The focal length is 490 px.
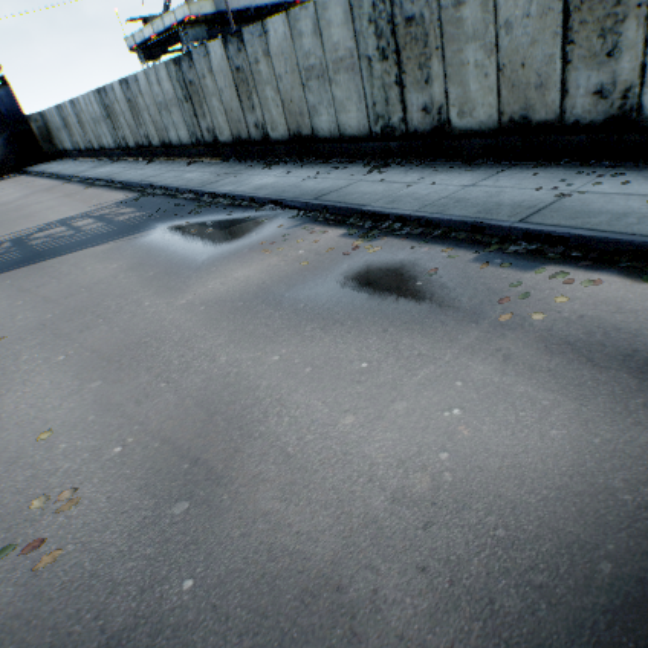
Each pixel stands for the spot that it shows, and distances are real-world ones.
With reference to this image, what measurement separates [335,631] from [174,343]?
428cm

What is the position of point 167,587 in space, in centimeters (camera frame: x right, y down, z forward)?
(-94, 160, 286)

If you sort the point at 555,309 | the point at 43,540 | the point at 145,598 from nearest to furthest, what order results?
the point at 145,598 < the point at 43,540 < the point at 555,309

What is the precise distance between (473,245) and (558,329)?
253cm

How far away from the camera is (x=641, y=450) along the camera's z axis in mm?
2929

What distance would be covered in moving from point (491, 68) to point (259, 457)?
27.7 ft

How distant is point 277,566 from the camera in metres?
2.81

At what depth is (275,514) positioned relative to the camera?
318 cm

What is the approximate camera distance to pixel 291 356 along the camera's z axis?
5045 millimetres

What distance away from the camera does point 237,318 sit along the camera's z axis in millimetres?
6223

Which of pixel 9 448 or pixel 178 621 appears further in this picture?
pixel 9 448

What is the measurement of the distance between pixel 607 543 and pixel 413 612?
1.11 m

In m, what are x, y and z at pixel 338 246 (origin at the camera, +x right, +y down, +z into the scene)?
(0.25, -1.18, 7.85)

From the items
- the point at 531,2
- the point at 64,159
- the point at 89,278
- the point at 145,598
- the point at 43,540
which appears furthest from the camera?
the point at 64,159

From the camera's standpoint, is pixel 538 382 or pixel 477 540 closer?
pixel 477 540

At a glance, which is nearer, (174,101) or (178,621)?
(178,621)

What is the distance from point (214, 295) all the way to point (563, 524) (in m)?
5.59

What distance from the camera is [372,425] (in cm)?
376

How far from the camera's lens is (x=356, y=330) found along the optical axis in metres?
5.22

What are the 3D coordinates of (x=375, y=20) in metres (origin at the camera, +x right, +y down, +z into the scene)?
(1.10, -6.19, 10.75)

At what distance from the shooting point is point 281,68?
45.9 feet

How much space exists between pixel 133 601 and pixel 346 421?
190 cm

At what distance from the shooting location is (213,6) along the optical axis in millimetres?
34558
